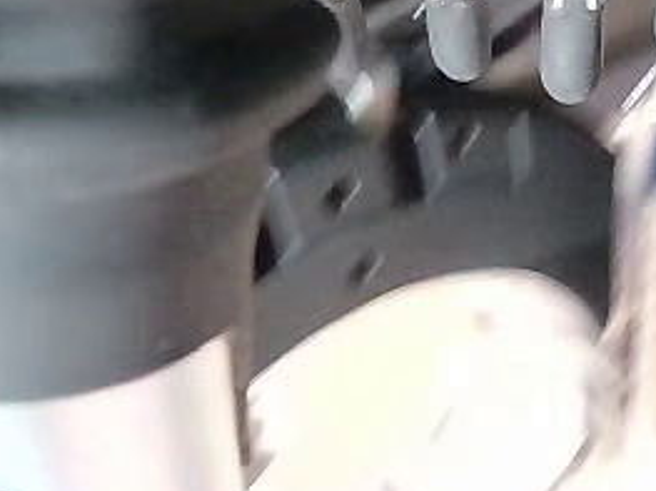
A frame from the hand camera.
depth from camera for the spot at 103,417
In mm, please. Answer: 76
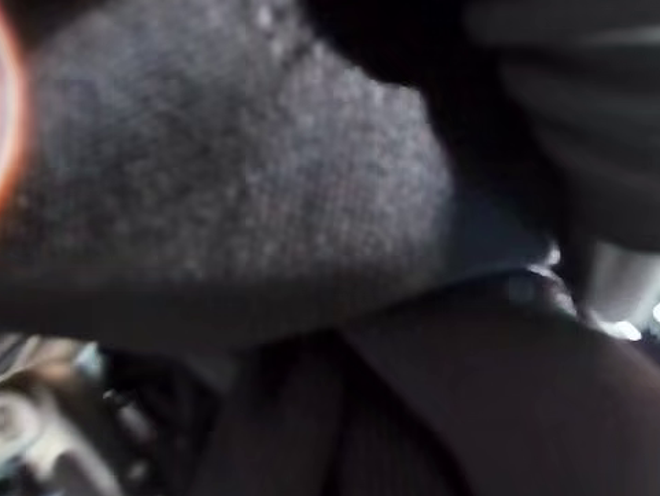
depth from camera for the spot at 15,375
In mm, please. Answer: 105
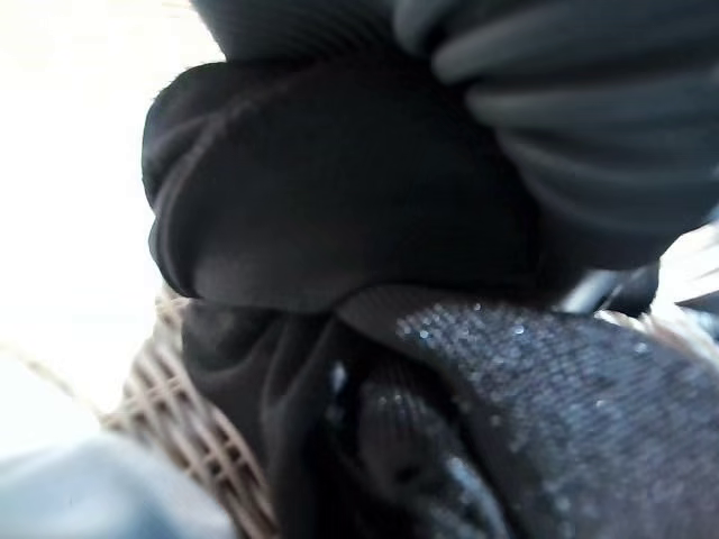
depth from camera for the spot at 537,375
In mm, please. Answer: 57
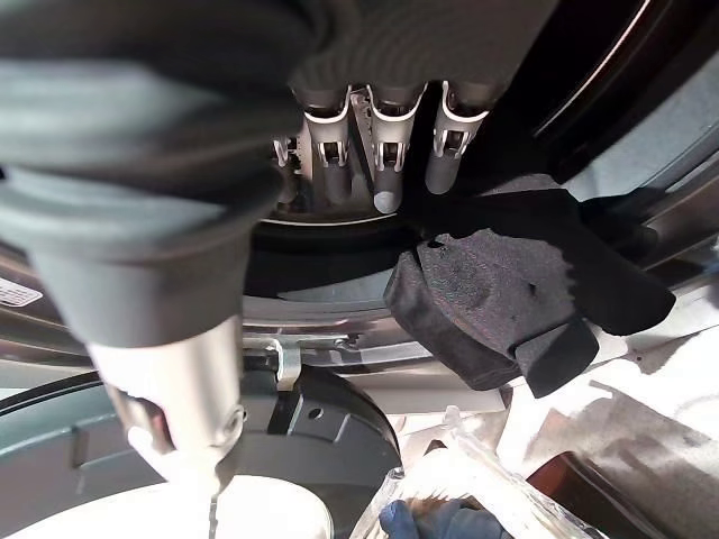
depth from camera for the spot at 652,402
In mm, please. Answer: 414
